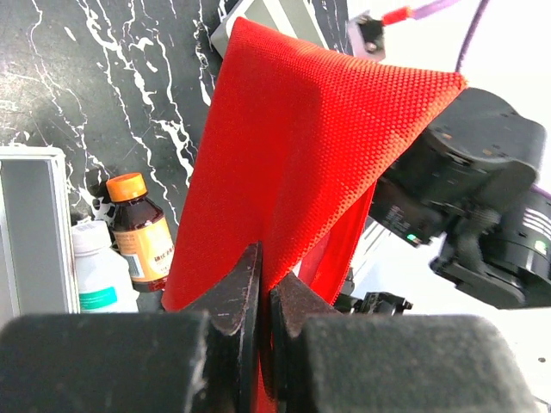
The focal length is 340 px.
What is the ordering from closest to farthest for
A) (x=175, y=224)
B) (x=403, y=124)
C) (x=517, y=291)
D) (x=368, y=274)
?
(x=403, y=124), (x=517, y=291), (x=175, y=224), (x=368, y=274)

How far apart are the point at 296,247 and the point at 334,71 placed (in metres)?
0.053

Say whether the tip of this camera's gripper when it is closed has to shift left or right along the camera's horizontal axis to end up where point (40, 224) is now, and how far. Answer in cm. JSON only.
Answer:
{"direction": "left", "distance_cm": 11.8}

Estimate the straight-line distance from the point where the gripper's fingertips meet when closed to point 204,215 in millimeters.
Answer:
33

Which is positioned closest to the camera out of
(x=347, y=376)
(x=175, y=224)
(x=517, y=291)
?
(x=347, y=376)

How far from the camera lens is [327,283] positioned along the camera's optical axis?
0.180 metres

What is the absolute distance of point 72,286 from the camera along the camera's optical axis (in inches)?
6.53

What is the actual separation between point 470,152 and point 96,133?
0.889 ft

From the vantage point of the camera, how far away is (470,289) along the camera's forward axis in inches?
9.40

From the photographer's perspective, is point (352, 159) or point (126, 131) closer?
point (352, 159)

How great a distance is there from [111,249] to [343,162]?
23.5 cm

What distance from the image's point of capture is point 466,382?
1.16 inches

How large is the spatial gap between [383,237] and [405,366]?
0.775m

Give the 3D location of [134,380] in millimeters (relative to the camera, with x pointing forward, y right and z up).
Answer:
(30, -12, -15)

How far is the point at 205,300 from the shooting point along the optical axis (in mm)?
84

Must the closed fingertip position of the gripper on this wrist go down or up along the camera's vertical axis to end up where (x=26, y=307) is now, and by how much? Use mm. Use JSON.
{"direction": "down", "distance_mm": 49}

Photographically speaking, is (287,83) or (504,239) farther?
(504,239)

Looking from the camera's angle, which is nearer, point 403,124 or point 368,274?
point 403,124

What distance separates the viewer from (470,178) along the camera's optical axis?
0.632 feet

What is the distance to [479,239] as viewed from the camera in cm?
23.8

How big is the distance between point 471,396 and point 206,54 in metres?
0.378

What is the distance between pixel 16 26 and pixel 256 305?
27.2 cm

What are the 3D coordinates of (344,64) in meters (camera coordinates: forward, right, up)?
(0.101, 0.023, 0.044)

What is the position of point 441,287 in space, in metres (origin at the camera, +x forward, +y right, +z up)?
(0.759, 0.389, -0.179)

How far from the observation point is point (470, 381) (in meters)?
0.029

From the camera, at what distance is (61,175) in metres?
0.156

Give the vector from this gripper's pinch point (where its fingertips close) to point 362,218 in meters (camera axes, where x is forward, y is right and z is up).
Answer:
(0.011, 0.046, 0.014)
